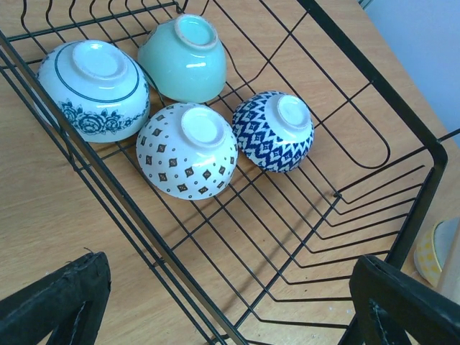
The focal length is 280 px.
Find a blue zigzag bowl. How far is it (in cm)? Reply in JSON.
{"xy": [274, 131], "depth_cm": 33.5}
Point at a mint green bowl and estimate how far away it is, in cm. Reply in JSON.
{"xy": [181, 54], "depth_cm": 32.4}
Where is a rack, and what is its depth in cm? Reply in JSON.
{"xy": [248, 258], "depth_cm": 32.9}
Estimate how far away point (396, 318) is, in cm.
7.0
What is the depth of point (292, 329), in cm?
31.9
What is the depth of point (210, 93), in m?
0.368
